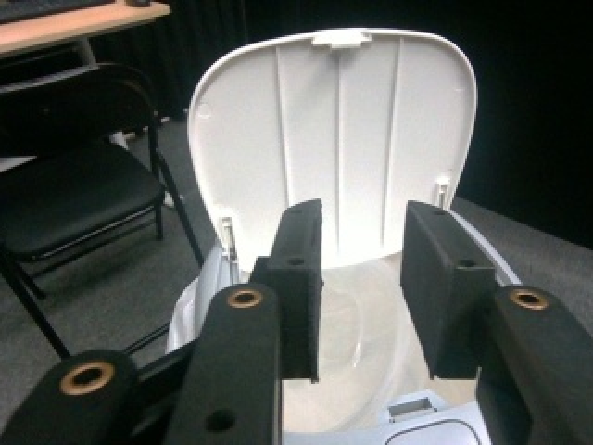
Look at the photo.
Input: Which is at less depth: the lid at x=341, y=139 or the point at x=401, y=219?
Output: the lid at x=341, y=139
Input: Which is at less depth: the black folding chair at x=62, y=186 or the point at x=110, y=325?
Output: the black folding chair at x=62, y=186
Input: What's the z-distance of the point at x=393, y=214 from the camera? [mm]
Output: about 274 millimeters
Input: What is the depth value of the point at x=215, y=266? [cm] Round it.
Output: about 25 centimeters
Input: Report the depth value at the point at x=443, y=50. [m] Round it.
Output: about 0.22 meters
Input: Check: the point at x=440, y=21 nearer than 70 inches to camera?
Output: yes
